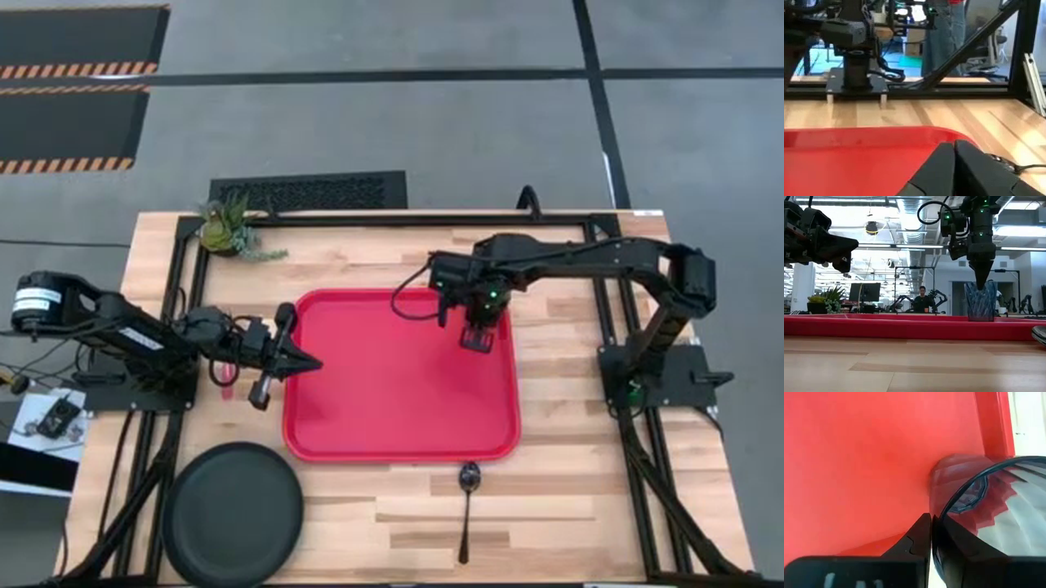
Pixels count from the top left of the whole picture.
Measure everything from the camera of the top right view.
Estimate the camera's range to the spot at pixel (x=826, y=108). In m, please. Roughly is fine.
Around 0.63 m
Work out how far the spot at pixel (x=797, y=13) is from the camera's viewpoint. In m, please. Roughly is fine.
Around 0.32 m
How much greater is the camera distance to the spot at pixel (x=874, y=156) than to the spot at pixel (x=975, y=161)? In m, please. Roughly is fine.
Around 0.37 m
